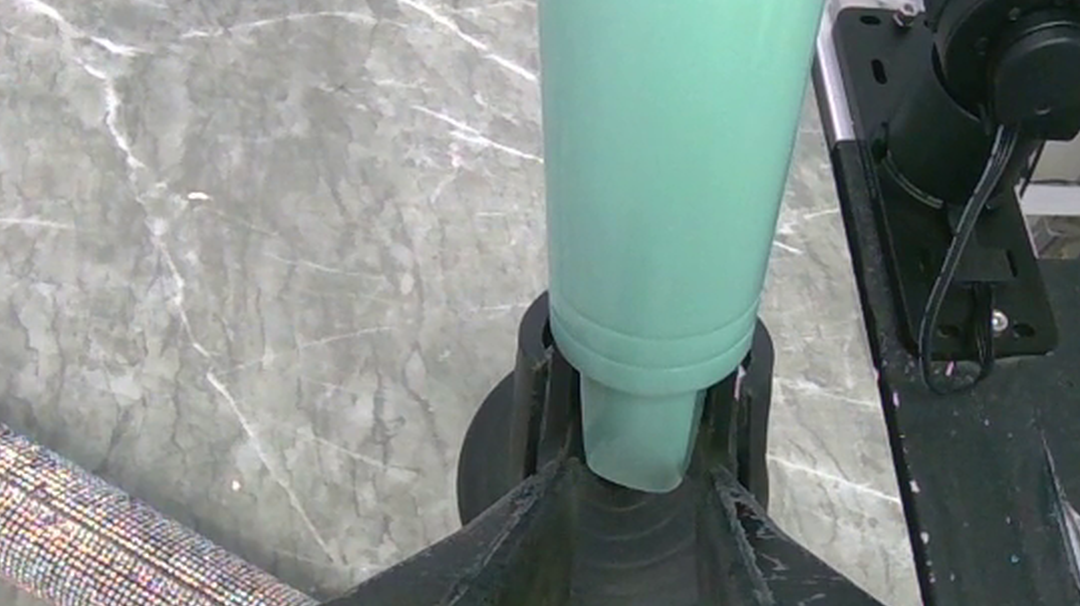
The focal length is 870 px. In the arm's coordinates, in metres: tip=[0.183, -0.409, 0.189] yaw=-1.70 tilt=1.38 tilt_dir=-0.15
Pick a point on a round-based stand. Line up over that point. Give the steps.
Round-based stand: pixel (631, 582)
Spot straight below the gripper: (623, 494)
Gap right in the image ~ 0.014 m
Gap up in the image ~ 0.023 m, ignoring height (the point only appears below the landing spot because of the viewpoint)
Image right, in the arm's axes = (cos(yaw), sin(yaw)) = (cos(-1.70), sin(-1.70)) = (-0.129, -0.992)
Image up, in the arm's axes = (-sin(yaw), cos(yaw)) = (0.992, -0.129)
Move = gap right * image right + gap up * image up = 0.014 * (-0.129, -0.992) + 0.023 * (0.992, -0.129) = (0.021, -0.017) m
Target = tip + move = (0.183, -0.409) + (0.021, -0.017) = (0.204, -0.426) m
Distance to move = sqrt(0.021**2 + (-0.017)**2) = 0.027 m
Lined up already (within 0.02 m)? 0.027 >= 0.02, so no
